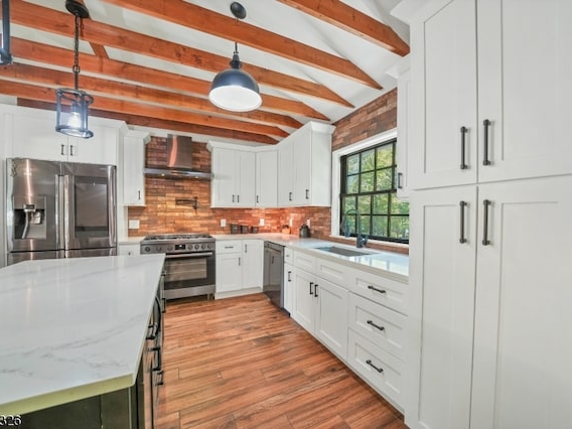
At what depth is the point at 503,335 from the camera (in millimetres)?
1026

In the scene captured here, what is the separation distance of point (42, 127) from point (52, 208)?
0.97 meters

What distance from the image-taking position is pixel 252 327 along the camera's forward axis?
279cm

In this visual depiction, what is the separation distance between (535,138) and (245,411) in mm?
2121

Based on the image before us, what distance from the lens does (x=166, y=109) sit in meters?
3.48

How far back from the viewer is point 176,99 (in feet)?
9.94

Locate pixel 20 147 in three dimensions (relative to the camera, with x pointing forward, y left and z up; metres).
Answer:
(2.76, 2.96, 0.75)

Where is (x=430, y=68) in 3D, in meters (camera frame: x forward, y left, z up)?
(1.31, -0.77, 0.78)

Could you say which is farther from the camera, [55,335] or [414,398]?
[414,398]

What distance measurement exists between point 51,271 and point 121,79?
1.95 metres

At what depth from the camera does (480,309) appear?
1.09 metres

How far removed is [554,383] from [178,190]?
14.2 ft

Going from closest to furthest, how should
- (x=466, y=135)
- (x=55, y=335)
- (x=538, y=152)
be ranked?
(x=55, y=335)
(x=538, y=152)
(x=466, y=135)

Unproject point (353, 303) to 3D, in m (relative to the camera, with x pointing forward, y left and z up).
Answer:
(1.96, -0.54, -0.71)

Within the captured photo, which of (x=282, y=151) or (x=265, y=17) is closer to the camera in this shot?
(x=265, y=17)

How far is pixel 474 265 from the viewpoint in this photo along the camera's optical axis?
111 centimetres

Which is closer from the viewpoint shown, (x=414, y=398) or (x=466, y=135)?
(x=466, y=135)

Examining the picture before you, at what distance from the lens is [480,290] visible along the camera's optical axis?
110 centimetres

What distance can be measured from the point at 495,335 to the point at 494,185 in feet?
2.11

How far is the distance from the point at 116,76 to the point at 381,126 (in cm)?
273

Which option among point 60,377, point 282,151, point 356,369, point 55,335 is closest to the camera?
point 60,377

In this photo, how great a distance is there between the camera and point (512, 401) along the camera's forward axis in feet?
3.29

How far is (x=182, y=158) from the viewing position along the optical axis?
383cm
